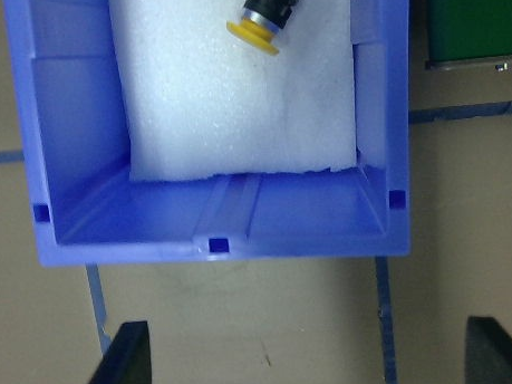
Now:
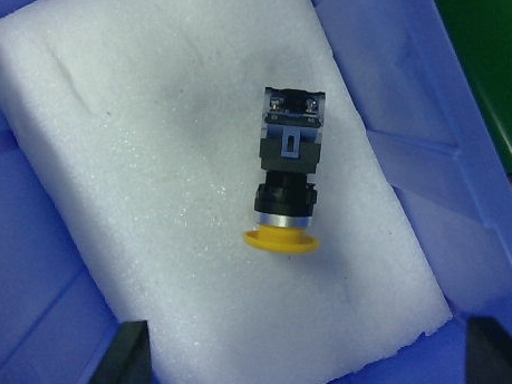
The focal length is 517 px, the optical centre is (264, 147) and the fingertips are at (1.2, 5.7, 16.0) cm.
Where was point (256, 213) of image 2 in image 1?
[243, 9]
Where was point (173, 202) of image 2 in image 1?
out of view
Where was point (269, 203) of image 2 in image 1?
[254, 3]
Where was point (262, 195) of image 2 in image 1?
out of view
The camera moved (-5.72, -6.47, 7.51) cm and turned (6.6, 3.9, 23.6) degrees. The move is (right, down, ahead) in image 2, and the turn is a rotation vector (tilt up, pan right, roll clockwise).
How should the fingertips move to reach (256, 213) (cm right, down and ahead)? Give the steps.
In image 1: (243, 9)
Lens distortion: small
Corrected for the turn = (243, 9) rotated by (-6.6, -3.9, -23.6) degrees = (168, 95)
Disparity in y = 95 - 213 = -118 px
Pixels from centre = 95 - 147 = -52 px
Depth = (focal length * move down - pixels from centre * move ahead) / disparity = (517 * (-6.47) - (-52) * 7.51) / (-118) = (-3344.99 - (-390.52)) / (-118) = -2954.47 / (-118) = 25.0 cm
Right of the camera = (x - centre x) * depth / focal length = (256 - 264) * 25.0 / 517 = -0.4 cm
Down from the camera = (y - centre y) * depth / focal length = (213 - 147) * 25.0 / 517 = 3.2 cm
Offset = (right, down, depth) - fingertips = (-0.4, 3.2, 25.0) - (1.2, 5.7, 16.0) = (-1.6, -2.5, 9.0) cm
Is that point where the fingertips would close? no
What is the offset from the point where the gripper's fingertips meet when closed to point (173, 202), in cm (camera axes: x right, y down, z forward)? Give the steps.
In image 1: out of view, so can't triangulate
Estimated depth ~ 27.7 cm
Right of the camera = (x - centre x) * depth / focal length = (173 - 264) * 27.7 / 517 = -4.9 cm
Down from the camera = (y - centre y) * depth / focal length = (202 - 147) * 27.7 / 517 = 2.9 cm
Offset = (right, down, depth) - fingertips = (-4.9, 2.9, 27.7) - (1.2, 5.7, 16.0) = (-6.1, -2.8, 11.7) cm
Is that point where the fingertips would close? no
